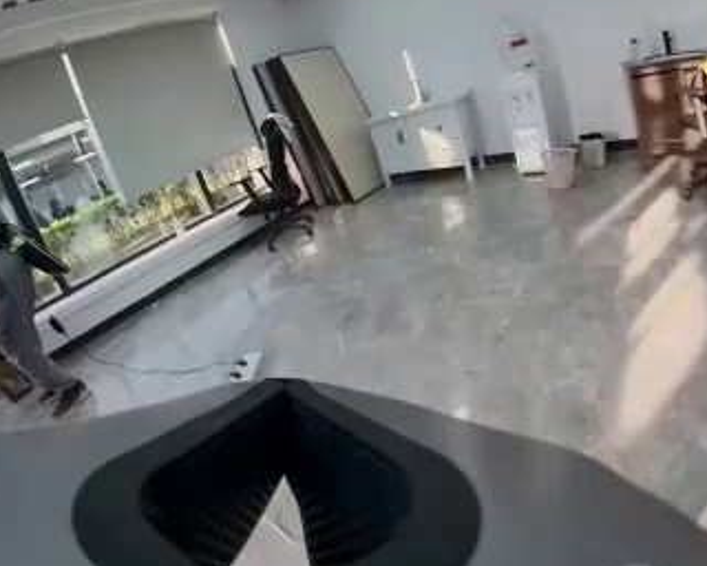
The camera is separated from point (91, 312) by 244.3 centimeters.
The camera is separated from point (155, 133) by 271.9 centimeters.
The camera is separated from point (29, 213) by 204.3 centimeters.
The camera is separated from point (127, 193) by 263.3 centimeters.
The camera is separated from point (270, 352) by 178.7 centimeters.
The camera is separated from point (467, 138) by 306.2 centimeters.
